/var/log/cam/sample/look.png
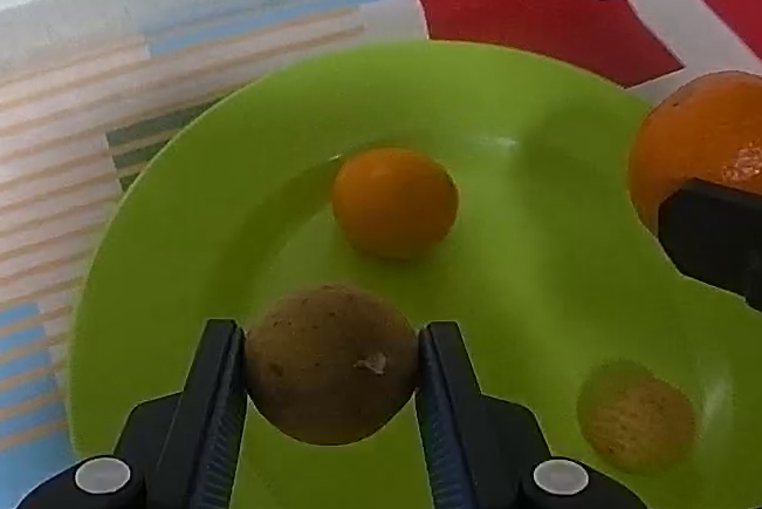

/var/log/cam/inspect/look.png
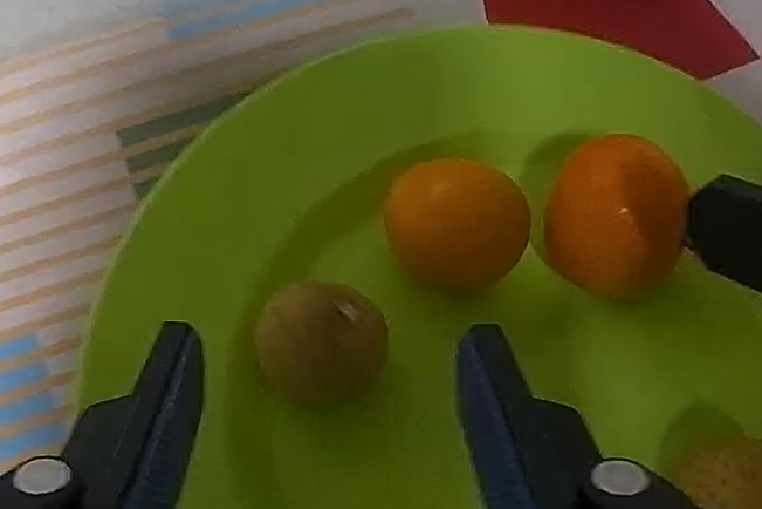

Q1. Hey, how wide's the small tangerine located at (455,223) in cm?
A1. 3.5cm

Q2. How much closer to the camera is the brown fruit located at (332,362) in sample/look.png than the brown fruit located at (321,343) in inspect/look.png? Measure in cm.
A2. 4.2cm

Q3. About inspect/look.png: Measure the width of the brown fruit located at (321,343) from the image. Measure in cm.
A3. 2.9cm

